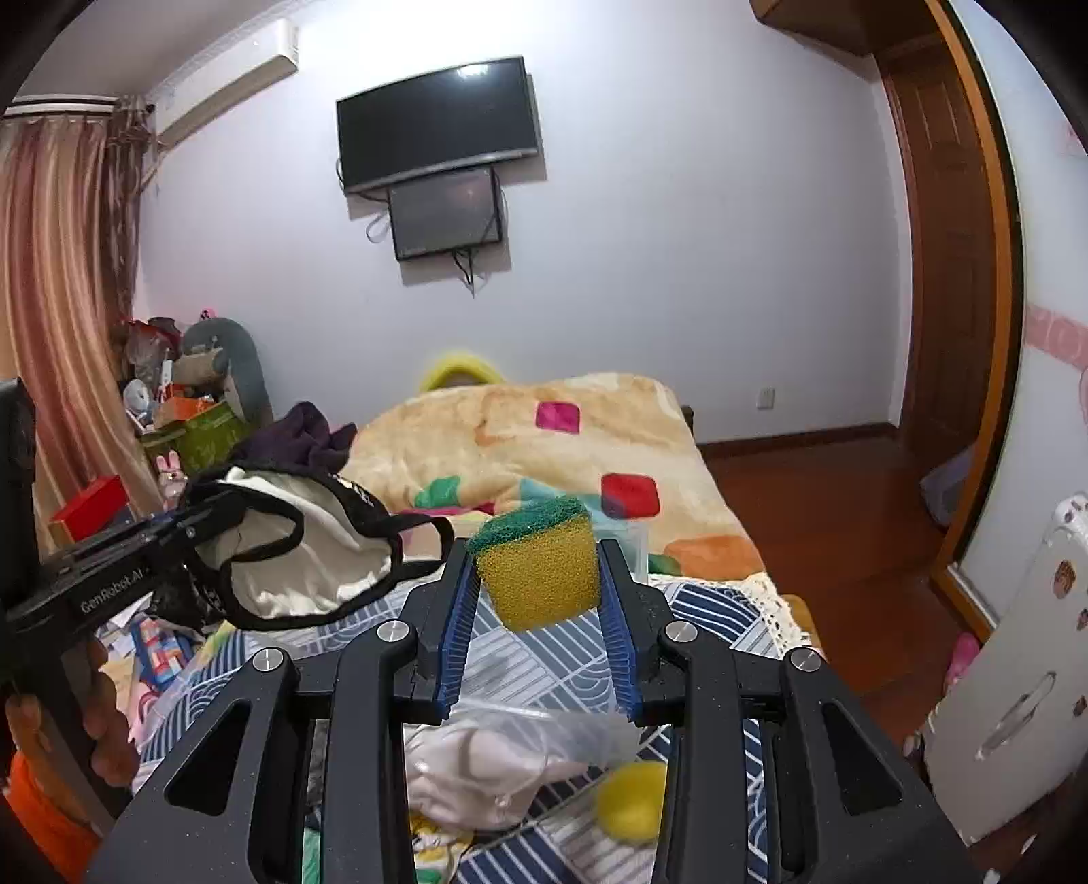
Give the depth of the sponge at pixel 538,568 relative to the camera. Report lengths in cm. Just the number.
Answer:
10.7
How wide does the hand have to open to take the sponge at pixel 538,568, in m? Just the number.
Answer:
0.031
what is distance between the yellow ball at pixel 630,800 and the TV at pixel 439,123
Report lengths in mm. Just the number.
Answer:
1687
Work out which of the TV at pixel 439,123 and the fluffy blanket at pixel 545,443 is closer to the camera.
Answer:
fluffy blanket
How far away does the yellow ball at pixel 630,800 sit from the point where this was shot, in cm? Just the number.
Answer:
14.8
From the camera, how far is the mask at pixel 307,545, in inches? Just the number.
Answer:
7.6
